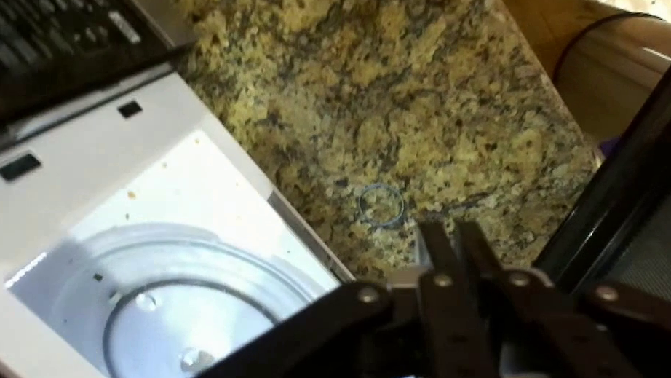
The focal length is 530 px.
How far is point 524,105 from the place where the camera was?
40.7 cm

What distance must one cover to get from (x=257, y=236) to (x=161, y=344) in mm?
128

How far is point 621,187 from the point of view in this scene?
366 millimetres

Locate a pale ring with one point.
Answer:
(380,205)

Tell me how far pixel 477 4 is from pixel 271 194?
0.677 ft

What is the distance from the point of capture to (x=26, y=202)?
0.763 ft

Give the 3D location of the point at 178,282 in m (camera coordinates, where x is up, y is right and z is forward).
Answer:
(-0.076, -0.127, 0.438)

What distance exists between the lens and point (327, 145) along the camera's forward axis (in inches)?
17.28

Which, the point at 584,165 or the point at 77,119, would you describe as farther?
the point at 584,165

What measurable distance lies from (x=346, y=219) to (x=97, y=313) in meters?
0.211

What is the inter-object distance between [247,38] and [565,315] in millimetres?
355

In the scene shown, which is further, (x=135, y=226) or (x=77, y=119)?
(x=135, y=226)

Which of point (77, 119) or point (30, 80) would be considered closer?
point (30, 80)

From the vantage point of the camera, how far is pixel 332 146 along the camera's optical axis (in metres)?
0.439

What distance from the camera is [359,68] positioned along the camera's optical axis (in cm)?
41.1

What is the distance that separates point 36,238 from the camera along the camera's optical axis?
0.226m

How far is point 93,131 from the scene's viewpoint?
0.959 ft

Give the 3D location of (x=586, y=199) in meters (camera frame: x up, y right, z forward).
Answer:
(-0.008, 0.190, 0.398)
